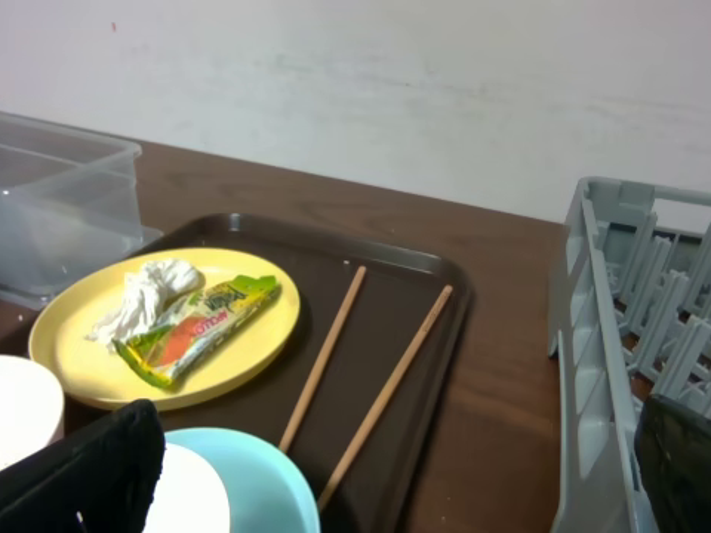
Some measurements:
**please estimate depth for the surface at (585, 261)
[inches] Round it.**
Around 12 inches.

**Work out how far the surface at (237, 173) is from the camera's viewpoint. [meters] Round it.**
0.67 meters from the camera.

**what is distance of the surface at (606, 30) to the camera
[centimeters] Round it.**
Its depth is about 46 centimeters.

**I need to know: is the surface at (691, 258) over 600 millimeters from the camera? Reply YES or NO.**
NO

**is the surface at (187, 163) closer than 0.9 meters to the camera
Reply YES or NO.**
YES

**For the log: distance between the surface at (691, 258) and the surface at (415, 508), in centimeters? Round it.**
~34 centimeters

